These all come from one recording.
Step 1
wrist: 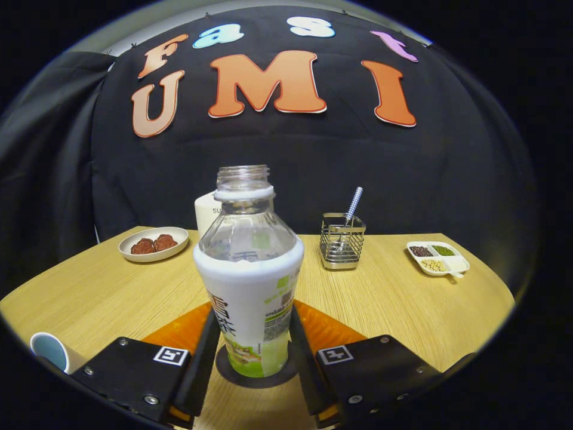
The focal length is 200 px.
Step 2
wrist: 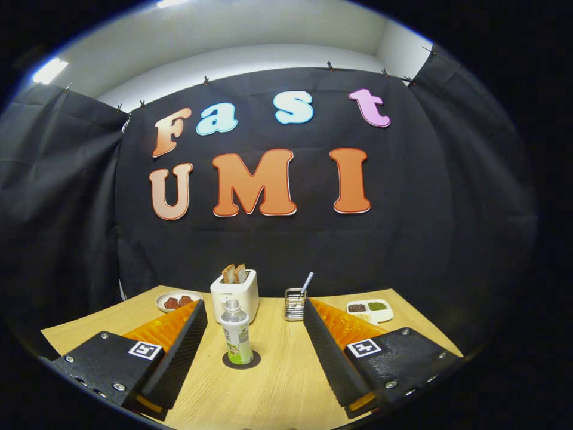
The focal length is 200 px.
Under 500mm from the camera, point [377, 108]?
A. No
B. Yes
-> A. No
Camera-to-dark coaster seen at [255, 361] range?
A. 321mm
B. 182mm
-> A. 321mm
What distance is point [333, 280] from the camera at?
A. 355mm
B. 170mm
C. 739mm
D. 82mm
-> C. 739mm
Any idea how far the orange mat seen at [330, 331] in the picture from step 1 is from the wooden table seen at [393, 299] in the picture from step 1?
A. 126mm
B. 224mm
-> B. 224mm
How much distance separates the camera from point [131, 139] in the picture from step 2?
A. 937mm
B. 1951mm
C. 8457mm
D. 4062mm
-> A. 937mm
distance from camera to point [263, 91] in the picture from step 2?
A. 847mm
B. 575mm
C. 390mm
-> A. 847mm
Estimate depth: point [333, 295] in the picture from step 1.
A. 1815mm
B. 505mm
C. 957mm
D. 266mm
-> D. 266mm
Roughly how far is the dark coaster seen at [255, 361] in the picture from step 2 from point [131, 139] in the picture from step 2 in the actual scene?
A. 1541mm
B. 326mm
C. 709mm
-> A. 1541mm
